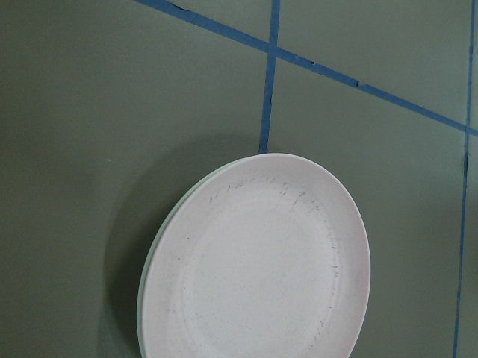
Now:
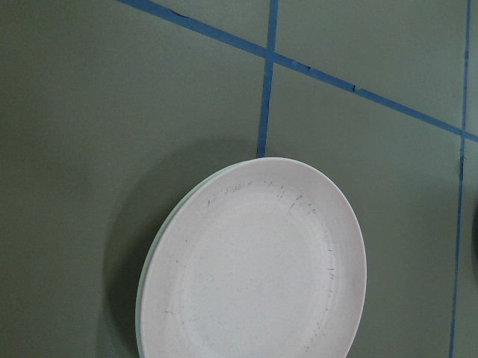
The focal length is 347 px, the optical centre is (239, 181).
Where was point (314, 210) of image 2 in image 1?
[317, 207]
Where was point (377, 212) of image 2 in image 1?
[381, 209]
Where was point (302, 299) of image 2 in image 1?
[306, 297]
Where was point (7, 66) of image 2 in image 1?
[5, 60]
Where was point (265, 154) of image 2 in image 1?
[267, 150]
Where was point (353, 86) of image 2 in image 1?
[357, 81]
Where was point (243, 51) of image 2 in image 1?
[245, 46]
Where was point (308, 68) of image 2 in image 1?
[311, 63]
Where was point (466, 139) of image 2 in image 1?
[470, 135]
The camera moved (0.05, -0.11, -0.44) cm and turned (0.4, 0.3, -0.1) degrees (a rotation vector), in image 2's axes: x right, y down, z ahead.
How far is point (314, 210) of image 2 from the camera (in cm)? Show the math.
Match in image 1: (317, 207)
Lens distortion: small
Corrected for the turn = (317, 207) rotated by (-0.4, -0.3, 0.1) degrees = (315, 210)
Disparity in x = 315 - 314 = 1 px, too small to triangulate
Estimated depth ~ 33.7 cm
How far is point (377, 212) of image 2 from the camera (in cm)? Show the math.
Match in image 1: (381, 209)
Lens distortion: small
Corrected for the turn = (381, 209) rotated by (-0.4, -0.3, 0.1) degrees = (379, 212)
Disparity in x = 379 - 377 = 2 px, too small to triangulate
Estimated depth ~ 42.5 cm
